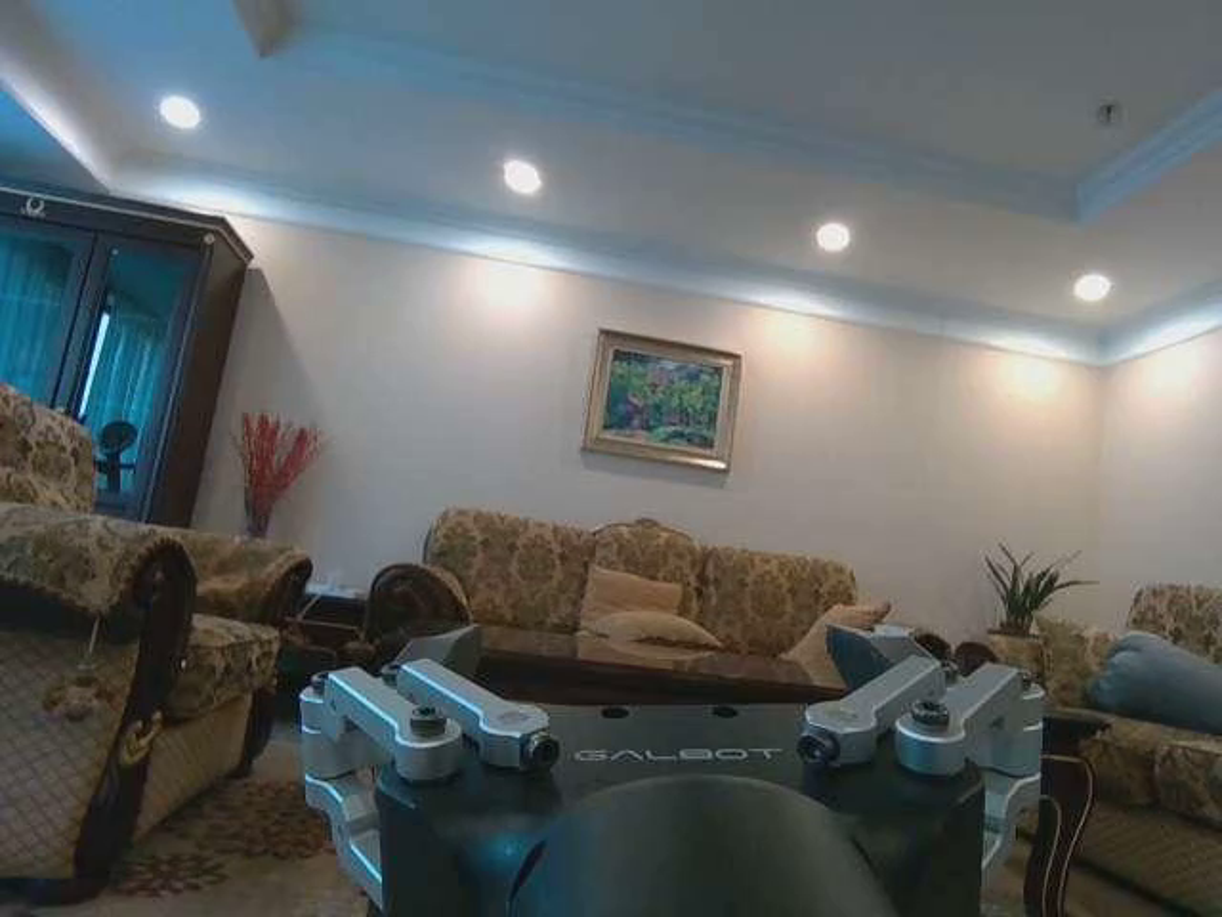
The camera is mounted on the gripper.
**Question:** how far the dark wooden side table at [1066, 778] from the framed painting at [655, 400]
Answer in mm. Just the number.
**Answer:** 2674

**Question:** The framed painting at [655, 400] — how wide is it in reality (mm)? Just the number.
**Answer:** 801

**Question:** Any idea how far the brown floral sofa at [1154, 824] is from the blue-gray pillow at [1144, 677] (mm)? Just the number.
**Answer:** 476

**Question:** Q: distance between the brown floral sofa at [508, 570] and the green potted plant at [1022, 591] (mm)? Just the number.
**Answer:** 2651

